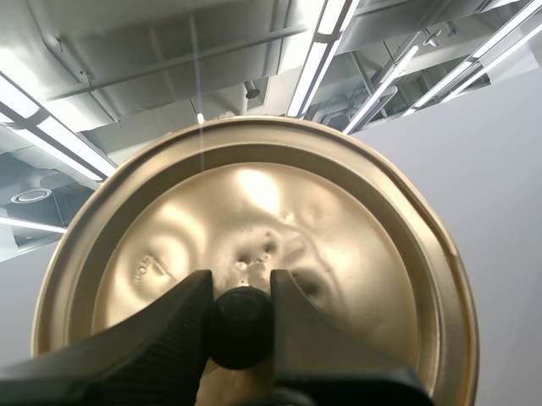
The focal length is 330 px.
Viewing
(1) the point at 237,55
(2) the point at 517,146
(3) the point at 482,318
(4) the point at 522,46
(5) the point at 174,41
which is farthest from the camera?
(4) the point at 522,46

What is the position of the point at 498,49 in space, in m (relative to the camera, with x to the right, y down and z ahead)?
(1.750, -1.171, 2.566)

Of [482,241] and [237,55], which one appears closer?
[482,241]

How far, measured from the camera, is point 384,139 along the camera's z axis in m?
0.60

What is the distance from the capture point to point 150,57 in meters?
1.65

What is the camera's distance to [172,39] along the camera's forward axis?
1588 millimetres

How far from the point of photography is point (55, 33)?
1378 mm

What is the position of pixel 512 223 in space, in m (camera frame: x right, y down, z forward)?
(0.395, 0.042, 0.545)

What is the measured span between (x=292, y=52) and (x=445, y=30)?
1.51 metres

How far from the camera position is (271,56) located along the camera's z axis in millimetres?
1919

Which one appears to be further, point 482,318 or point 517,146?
point 517,146

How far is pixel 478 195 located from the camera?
1.855 ft

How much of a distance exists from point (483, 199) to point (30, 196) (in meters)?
2.80

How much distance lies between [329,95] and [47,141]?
2.36 meters

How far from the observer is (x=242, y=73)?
6.501 feet

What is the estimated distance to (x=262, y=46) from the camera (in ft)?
5.98

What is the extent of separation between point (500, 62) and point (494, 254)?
280.1 cm

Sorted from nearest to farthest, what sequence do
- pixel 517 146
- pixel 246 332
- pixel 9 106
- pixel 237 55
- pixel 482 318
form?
pixel 246 332 → pixel 482 318 → pixel 517 146 → pixel 9 106 → pixel 237 55

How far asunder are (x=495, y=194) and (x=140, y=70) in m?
1.71

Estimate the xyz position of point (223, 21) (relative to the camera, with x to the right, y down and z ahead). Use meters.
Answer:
(-0.247, -0.854, 1.581)

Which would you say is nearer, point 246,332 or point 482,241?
point 246,332

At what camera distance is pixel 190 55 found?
1.72 meters

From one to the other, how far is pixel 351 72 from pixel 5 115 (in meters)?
2.52
